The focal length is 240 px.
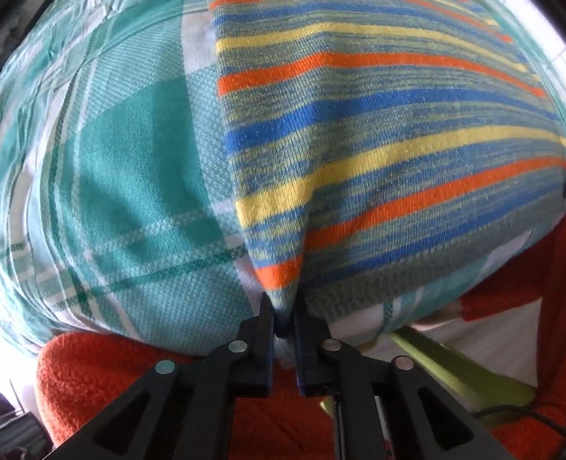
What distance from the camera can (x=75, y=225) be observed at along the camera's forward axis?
8.5 cm

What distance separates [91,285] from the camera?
0.09 metres

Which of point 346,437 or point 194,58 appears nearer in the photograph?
point 346,437

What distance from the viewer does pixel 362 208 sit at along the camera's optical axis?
0.09 m

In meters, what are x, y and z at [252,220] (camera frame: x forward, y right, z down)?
(0.090, -0.012, -0.004)

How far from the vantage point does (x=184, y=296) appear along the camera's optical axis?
96 millimetres

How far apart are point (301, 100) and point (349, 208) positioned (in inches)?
1.86

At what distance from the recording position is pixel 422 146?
0.09 meters

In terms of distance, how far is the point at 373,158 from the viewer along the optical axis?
89 millimetres

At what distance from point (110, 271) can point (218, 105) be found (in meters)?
0.09

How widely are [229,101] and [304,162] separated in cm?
3.8

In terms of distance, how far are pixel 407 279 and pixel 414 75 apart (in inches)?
3.91

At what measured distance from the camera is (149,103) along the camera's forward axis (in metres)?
0.08

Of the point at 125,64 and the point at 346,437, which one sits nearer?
the point at 346,437

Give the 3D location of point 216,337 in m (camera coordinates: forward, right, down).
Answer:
(0.103, -0.032, 0.052)

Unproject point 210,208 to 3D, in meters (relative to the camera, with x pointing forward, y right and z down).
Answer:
(0.093, -0.030, -0.009)

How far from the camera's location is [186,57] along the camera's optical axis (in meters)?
0.08

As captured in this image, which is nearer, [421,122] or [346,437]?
[346,437]

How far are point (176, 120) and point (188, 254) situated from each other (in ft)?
0.19

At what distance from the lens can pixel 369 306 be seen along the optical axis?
10.8 centimetres

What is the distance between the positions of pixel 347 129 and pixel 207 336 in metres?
0.11
